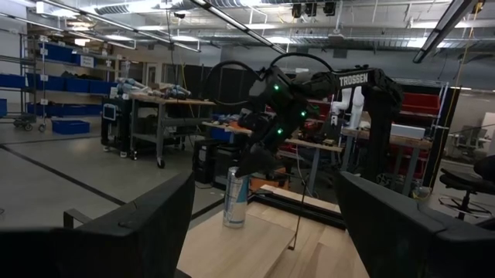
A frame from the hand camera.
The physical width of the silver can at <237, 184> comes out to 52 mm.
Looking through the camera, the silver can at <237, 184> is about 563 mm away.
